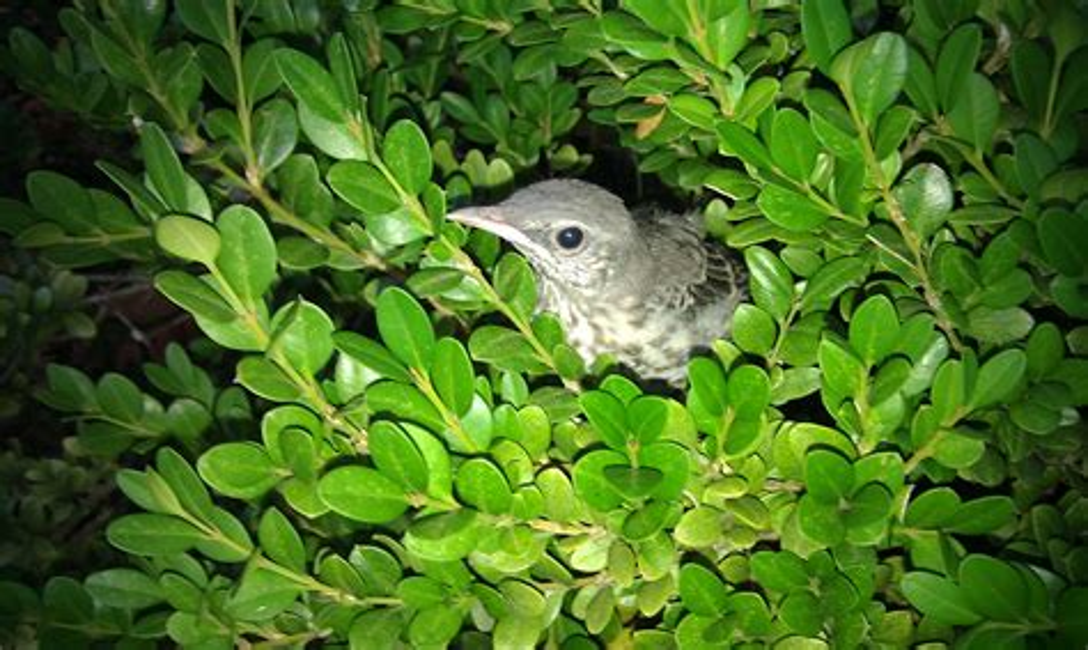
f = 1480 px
[request] Say the depth of the stem at (903, 226).
[reply] Maybe 30.3 centimetres.
[request] For the log: distance between the green leaf at (246, 253) and the stem at (903, 226)?
[reply] Roughly 13.4 centimetres.
[request] Depth reading at the green leaf at (246, 253)?
[reply] Close to 29.6 centimetres.
[request] How far is point (180, 72) from where the picture was taken?
[reply] The camera is 32.9 centimetres from point (180, 72).
